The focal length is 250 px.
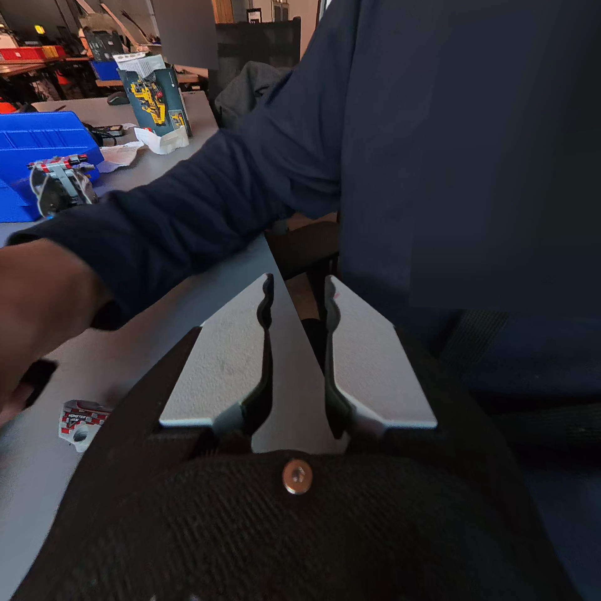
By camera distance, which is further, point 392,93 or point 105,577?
point 392,93

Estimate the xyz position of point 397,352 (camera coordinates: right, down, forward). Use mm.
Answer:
(32, 17, 83)

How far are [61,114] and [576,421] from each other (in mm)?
731

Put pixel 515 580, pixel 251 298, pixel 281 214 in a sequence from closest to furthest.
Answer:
1. pixel 515 580
2. pixel 251 298
3. pixel 281 214

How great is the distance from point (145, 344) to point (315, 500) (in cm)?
21.8

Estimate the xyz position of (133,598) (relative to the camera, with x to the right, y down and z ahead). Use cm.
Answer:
(-2.4, 4.3, 3.7)

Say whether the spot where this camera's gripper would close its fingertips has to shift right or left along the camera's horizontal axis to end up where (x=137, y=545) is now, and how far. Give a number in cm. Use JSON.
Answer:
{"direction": "left", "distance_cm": 2.6}

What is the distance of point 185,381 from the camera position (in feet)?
0.240

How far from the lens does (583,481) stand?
11.4cm

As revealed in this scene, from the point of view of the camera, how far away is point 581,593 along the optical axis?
0.353 feet

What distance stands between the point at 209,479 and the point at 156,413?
0.026 meters

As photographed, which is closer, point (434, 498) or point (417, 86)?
point (434, 498)

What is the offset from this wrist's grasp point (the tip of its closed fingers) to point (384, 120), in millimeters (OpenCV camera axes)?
(61, -113, 28)

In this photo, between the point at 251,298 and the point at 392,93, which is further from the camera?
the point at 392,93

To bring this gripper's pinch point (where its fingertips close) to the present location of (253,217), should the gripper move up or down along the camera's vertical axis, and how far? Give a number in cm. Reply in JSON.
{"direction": "up", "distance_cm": 8.0}

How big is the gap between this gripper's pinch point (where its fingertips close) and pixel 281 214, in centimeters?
19.3

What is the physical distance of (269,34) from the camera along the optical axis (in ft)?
3.370

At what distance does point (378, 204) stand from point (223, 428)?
0.195 metres

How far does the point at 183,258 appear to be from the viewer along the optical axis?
0.747 ft

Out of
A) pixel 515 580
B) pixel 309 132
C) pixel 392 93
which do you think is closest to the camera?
pixel 515 580

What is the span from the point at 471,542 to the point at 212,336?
0.265 feet

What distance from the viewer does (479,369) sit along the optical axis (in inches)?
6.10

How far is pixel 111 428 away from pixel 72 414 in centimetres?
14.5

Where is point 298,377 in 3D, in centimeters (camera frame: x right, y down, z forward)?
(-0.2, 5.9, 19.3)

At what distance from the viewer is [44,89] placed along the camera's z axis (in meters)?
3.478

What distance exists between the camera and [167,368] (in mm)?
77

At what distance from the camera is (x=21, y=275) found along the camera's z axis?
127 mm
